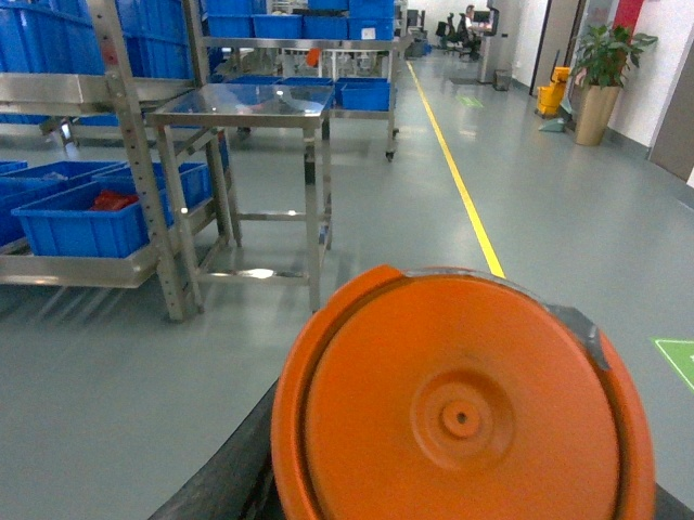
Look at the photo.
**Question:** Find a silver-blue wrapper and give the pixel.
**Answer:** Not in view

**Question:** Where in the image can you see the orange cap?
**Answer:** 461,412

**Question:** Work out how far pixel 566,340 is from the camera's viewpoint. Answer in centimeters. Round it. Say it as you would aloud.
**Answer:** Seven centimetres

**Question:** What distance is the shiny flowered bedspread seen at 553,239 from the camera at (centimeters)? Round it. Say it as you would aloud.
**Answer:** Can't see any shiny flowered bedspread

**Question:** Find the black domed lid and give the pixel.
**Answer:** No black domed lid in this image

